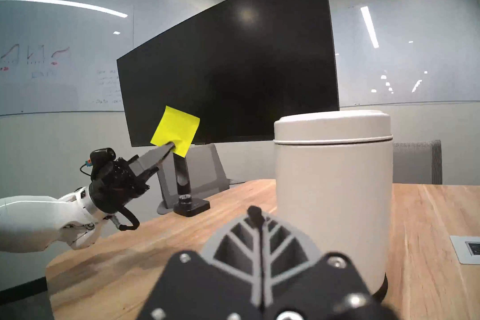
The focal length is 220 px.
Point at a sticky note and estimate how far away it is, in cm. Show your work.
Position in the image: (178, 126)
Opposite edges: (158, 123), (192, 138)
Size in pixels = sqrt((192 - 158)^2 + (138 - 123)^2) = 37 px
True size ≈ 6.8 cm
Distance = focal length * true size / size in pixels = 220 * 6.8 / 37 = 40.4 cm
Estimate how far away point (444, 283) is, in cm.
28.0
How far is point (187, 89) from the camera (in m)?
0.626
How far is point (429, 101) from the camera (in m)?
2.124
